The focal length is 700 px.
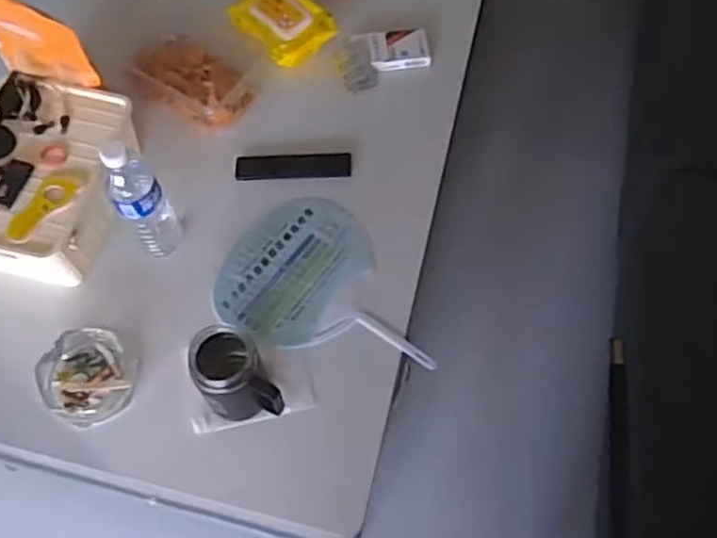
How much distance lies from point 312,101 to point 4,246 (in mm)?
470

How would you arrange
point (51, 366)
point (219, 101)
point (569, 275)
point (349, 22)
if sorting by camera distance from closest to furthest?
point (51, 366) → point (219, 101) → point (349, 22) → point (569, 275)

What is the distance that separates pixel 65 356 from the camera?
856 millimetres

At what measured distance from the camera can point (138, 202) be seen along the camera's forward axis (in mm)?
824

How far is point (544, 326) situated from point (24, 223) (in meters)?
0.93

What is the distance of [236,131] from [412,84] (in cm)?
26.9

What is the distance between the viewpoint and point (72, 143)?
2.951ft

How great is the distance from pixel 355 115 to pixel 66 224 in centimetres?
43.2

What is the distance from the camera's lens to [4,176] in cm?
86.9

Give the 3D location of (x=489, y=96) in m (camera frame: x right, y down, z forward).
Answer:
(0.269, -0.355, 1.460)

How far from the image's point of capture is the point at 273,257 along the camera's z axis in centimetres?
92.8

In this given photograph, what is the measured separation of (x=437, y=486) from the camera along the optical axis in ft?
3.95

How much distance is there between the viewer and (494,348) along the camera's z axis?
1376 mm

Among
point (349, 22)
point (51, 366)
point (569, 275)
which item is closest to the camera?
point (51, 366)

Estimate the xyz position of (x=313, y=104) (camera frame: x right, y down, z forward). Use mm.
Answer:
(-67, -244, 1041)

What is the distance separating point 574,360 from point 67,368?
89.7 cm

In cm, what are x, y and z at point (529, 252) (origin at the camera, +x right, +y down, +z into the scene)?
(33.8, -3.4, 140.8)

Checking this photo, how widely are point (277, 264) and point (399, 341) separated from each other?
194 mm

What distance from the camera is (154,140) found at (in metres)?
1.03

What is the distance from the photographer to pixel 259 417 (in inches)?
33.11

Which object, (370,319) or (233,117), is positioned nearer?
(370,319)

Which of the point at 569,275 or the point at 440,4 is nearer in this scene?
the point at 440,4

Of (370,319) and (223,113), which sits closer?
(370,319)
